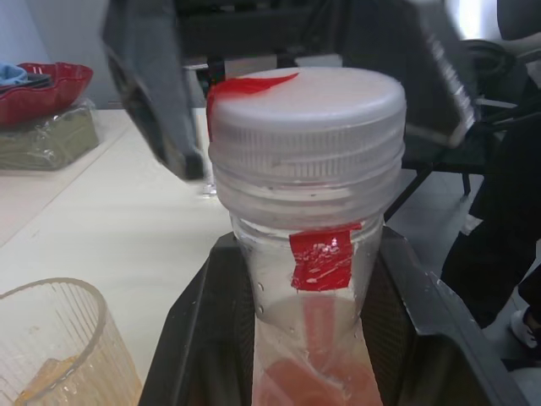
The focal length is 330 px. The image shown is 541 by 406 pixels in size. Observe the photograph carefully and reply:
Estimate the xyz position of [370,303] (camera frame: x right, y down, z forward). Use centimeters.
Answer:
(2.2, 2.2, 7.3)

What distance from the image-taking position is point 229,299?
2.45 inches

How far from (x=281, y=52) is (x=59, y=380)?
14.4 centimetres

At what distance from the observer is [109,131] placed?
0.585m

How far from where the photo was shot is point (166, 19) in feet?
0.237

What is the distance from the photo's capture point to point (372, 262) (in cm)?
6.9

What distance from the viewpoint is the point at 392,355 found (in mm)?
64

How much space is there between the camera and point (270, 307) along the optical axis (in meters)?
0.074

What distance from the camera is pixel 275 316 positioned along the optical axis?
2.94 inches

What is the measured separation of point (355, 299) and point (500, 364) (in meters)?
0.027

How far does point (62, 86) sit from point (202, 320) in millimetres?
516

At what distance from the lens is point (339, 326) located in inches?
2.91

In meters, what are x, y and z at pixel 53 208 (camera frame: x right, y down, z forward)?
(-0.255, 0.008, 0.388)

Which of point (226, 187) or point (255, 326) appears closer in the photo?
point (226, 187)

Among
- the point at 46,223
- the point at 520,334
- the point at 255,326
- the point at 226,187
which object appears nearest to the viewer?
the point at 226,187

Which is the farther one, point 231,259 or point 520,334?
point 520,334

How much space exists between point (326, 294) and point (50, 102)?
0.516 metres

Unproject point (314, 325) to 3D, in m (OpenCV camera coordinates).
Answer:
(0.009, 0.027, 0.073)

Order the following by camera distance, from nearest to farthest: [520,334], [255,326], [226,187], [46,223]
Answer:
[226,187] < [255,326] < [46,223] < [520,334]

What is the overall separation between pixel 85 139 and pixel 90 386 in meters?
0.458

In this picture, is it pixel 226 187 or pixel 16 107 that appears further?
pixel 16 107

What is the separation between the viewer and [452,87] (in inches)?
2.48
